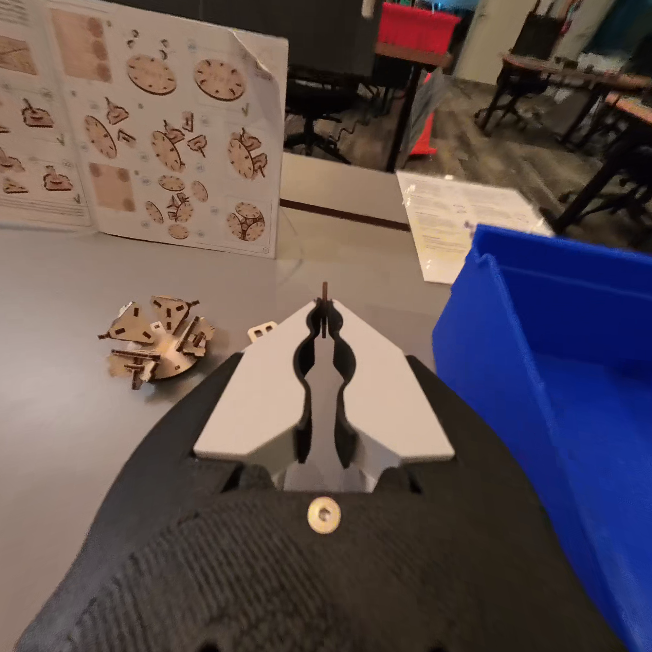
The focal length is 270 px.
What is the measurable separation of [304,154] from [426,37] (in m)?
1.086

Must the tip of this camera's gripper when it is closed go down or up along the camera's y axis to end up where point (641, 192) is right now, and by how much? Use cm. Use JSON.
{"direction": "up", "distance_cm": 95.5}

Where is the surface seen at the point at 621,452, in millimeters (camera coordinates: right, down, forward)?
(215, 92, 199)

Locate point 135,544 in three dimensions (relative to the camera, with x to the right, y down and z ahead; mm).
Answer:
(-34, 39, 49)

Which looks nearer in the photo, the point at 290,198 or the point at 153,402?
the point at 153,402

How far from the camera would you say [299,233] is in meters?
0.324

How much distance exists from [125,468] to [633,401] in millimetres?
346

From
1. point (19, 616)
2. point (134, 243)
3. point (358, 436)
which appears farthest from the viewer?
point (134, 243)

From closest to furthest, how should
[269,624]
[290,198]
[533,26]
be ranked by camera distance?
1. [269,624]
2. [290,198]
3. [533,26]

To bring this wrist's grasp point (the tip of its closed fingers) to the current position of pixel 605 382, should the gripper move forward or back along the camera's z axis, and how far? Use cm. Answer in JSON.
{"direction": "forward", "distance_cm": 8.4}

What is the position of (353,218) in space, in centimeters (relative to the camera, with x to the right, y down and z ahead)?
(3.6, -14.2, 36.2)

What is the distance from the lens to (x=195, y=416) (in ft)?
0.238

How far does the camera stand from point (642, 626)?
14.1 cm

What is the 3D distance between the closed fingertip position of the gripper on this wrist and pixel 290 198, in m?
0.276

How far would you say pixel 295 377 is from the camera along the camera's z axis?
0.278 feet

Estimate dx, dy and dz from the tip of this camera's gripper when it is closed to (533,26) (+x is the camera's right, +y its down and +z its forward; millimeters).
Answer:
(2405, -3452, 3015)

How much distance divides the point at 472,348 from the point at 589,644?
137 mm

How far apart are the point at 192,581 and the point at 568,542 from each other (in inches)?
4.06

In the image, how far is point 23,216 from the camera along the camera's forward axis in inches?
10.31

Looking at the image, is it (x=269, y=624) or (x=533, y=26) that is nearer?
(x=269, y=624)

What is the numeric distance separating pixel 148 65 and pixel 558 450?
0.348 meters

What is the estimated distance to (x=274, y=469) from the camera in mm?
70

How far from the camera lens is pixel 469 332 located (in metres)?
0.169

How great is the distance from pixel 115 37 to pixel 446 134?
3.830 meters

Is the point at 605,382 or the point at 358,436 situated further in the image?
the point at 605,382

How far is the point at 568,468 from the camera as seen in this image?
0.279 ft

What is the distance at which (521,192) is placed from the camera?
233.9cm
